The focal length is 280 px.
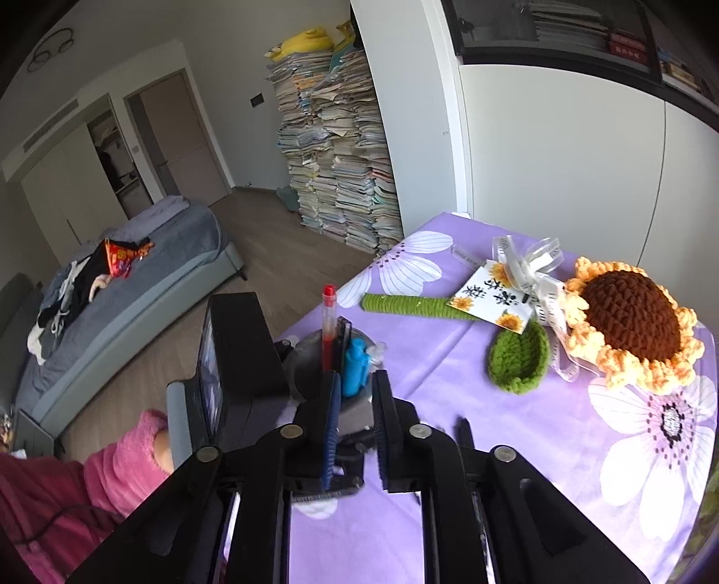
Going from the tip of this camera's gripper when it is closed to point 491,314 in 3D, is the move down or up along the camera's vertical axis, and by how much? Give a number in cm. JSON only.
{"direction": "up", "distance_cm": 2.9}

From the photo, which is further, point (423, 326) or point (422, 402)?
point (423, 326)

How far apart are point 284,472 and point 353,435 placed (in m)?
0.132

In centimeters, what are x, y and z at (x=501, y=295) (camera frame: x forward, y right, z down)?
(28.4, 16.2, -1.3)

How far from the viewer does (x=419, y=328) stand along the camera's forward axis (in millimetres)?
321

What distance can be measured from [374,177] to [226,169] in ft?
10.385

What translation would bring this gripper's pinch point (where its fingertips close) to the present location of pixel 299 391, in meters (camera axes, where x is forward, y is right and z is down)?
(0.066, -0.044, 0.026)

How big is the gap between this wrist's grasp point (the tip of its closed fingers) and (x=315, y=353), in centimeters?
9.2

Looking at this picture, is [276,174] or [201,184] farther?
[201,184]

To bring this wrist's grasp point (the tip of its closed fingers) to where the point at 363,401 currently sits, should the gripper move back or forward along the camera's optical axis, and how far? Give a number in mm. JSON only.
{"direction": "forward", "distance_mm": 37}

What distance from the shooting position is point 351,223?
4.556 feet

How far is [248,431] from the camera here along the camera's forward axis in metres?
0.116

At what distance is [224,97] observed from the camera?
205.3 cm

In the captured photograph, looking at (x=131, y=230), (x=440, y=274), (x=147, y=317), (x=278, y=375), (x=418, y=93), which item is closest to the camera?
(x=278, y=375)

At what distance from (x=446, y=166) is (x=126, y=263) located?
5.030 feet

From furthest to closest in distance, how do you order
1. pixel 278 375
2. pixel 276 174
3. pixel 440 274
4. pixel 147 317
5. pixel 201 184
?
pixel 201 184
pixel 276 174
pixel 147 317
pixel 440 274
pixel 278 375

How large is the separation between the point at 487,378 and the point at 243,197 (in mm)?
3342

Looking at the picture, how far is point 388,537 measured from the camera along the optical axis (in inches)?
6.61

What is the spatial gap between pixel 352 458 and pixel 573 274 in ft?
1.233

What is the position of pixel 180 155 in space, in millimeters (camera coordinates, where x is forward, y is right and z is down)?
(2750, -2379, -2038)

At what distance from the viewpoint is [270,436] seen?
74mm

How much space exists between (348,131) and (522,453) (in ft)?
3.805

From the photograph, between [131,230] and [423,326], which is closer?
[423,326]

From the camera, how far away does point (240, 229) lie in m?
2.145

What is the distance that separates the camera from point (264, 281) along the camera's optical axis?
146.0 centimetres

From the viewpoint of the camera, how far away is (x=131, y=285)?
3.439ft

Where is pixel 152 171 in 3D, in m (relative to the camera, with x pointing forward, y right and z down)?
(2.600, -2.732, -1.808)
